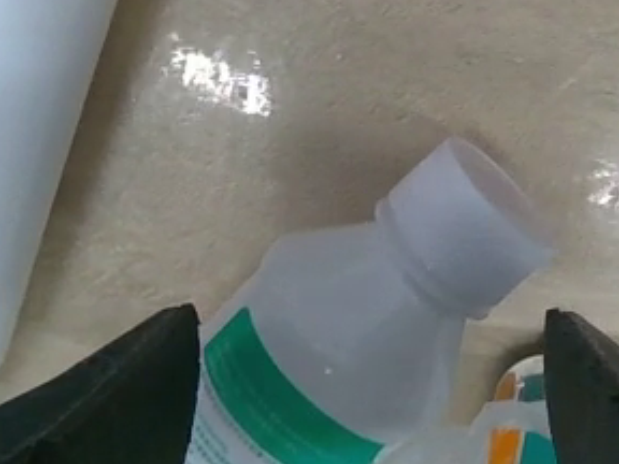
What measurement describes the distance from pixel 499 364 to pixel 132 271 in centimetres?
8.6

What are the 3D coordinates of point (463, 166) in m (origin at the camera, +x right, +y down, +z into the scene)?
(0.026, -0.011, 0.140)

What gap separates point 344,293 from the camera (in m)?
0.15

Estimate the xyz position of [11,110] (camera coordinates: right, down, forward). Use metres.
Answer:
(-0.052, -0.022, 0.154)

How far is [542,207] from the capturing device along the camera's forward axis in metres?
0.17

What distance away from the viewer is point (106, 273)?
0.647 feet

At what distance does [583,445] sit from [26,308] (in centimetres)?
13.7

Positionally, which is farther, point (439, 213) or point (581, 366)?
point (439, 213)

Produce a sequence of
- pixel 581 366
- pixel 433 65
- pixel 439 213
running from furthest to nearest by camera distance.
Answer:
pixel 433 65
pixel 439 213
pixel 581 366

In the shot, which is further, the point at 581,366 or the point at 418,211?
the point at 418,211

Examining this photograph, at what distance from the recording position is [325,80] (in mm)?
170

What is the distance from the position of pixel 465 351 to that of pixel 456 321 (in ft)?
0.14

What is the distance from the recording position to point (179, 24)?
171 millimetres

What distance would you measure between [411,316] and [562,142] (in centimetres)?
5.2

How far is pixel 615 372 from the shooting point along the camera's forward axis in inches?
4.14

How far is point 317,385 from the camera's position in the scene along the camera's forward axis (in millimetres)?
148

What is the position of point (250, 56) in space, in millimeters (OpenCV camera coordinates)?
(-12, -36, 171)

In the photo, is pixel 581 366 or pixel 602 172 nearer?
pixel 581 366

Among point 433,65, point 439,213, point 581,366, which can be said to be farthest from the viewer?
point 433,65

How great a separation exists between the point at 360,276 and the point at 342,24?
0.170ft

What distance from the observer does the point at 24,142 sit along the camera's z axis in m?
0.16

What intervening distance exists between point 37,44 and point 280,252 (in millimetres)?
56

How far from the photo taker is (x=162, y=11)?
0.17 metres
